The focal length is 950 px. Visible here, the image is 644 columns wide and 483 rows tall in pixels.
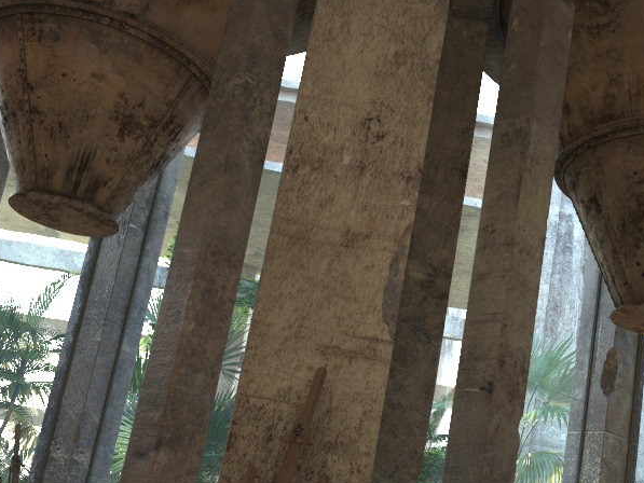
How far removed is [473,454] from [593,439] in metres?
4.53

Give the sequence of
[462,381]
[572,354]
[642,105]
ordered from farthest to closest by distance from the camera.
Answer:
[572,354] → [642,105] → [462,381]

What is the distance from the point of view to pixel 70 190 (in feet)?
23.7

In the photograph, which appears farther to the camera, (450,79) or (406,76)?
(450,79)

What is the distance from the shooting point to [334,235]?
14.0 feet

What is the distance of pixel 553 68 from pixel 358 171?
8.17 ft

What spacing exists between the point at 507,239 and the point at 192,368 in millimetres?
2056

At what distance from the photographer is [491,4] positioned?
8.49 meters

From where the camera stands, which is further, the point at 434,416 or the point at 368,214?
the point at 434,416

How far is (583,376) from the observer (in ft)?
130

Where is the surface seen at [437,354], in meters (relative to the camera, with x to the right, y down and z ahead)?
(0.94, 0.92, 7.66)

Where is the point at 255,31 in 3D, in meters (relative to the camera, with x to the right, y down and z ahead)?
(-0.41, -1.32, 6.26)

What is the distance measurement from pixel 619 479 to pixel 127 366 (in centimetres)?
2740

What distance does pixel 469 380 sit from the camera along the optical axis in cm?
560

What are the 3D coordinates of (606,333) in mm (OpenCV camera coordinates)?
(3007, 964, 9784)

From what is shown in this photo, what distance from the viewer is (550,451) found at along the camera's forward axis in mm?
42141

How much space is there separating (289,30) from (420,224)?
226 cm

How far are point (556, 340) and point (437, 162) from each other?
1516 inches

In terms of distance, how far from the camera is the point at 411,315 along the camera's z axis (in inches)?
308

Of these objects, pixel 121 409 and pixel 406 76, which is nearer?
pixel 406 76

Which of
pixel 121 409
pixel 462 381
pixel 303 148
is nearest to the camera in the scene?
pixel 303 148

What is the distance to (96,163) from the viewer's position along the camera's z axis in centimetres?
725

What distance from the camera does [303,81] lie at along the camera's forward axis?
178 inches
